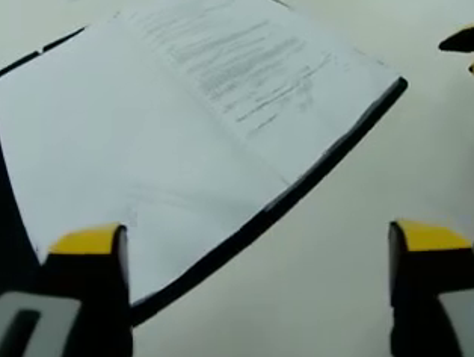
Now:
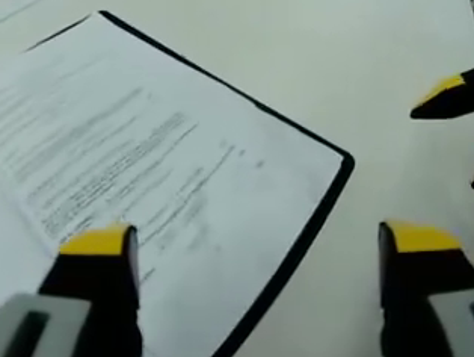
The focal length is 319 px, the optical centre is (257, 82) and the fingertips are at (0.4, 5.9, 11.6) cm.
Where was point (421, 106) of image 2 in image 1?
[447, 40]
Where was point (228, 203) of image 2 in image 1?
[326, 86]
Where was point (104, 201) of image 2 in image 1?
[245, 77]
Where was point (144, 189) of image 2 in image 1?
[270, 74]
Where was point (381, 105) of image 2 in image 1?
[429, 56]
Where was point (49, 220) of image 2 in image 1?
[203, 84]
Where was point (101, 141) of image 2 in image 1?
[241, 46]
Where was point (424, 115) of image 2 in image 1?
[450, 48]
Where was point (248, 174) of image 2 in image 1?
[339, 73]
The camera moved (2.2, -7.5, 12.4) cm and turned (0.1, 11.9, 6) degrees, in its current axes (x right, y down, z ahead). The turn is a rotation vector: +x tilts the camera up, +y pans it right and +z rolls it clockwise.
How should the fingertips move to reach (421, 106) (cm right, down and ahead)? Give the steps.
Same point in image 1: (447, 40)
Lens distortion: too large to triangulate
Depth by eye ≈ 20.8 cm
Right of the camera ≈ 11.9 cm
Down from the camera ≈ 1.8 cm
Offset = (right, down, depth) - fingertips = (11.9, 1.8, 20.8) - (0.4, 5.9, 11.6) = (11.5, -4.1, 9.2) cm
Between the fingers? no
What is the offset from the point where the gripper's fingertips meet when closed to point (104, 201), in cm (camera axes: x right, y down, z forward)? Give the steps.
Same point in image 1: (245, 77)
Lens distortion: too large to triangulate
Depth by eye ≈ 17.4 cm
Right of the camera ≈ -9.6 cm
Down from the camera ≈ 7.5 cm
Offset = (right, down, depth) - fingertips = (-9.6, 7.5, 17.4) - (0.4, 5.9, 11.6) = (-10.0, 1.6, 5.8) cm
Between the fingers? no
